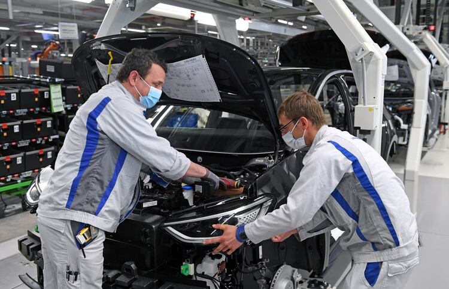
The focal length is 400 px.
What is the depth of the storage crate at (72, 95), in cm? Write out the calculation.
Endpoints: (62, 95), (82, 95)
Actual size ≈ 31.2 cm
Size in pixels = 82 − 62 = 20 px
Depth = focal length × actual size / size in pixels = 400 × 31.2 / 20 = 624.0 cm
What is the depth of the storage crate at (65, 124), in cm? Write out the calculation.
Endpoints: (65, 114), (65, 133)
Actual size ≈ 29.3 cm
Size in pixels = 133 − 114 = 19 px
Depth = focal length × actual size / size in pixels = 400 × 29.3 / 19 = 616.8 cm
